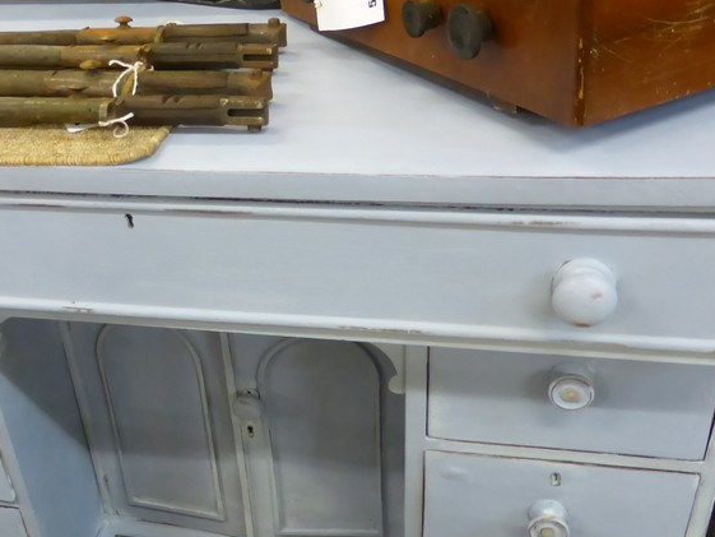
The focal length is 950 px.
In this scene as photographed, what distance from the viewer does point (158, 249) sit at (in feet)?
2.41

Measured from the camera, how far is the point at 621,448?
842mm

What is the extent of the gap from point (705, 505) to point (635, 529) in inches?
2.6

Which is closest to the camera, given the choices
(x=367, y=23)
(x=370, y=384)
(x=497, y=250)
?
(x=497, y=250)

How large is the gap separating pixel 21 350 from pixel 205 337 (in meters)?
0.21

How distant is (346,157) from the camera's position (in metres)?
0.69

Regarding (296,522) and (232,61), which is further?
(296,522)

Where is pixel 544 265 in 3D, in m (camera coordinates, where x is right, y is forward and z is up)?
(0.13, 0.69, 0.00)

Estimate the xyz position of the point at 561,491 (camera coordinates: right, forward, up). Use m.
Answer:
(0.19, 0.88, -0.20)

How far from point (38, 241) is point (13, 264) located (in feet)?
0.12

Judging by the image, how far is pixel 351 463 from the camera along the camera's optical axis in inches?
45.3

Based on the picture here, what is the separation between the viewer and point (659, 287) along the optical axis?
27.0 inches

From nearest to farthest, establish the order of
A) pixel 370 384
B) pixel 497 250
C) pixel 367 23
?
pixel 497 250, pixel 367 23, pixel 370 384

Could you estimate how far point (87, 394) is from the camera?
1175 millimetres

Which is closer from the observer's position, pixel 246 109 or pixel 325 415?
pixel 246 109

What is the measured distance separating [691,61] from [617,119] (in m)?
0.06

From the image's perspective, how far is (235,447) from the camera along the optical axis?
1.16 m

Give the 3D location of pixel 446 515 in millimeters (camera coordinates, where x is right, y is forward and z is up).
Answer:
(86, 921, -240)

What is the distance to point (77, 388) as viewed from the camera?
1.17 m

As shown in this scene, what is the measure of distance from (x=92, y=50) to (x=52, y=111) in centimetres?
9

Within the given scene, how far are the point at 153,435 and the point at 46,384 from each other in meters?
0.17

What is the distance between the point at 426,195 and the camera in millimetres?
666

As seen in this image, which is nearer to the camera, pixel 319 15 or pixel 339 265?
pixel 339 265
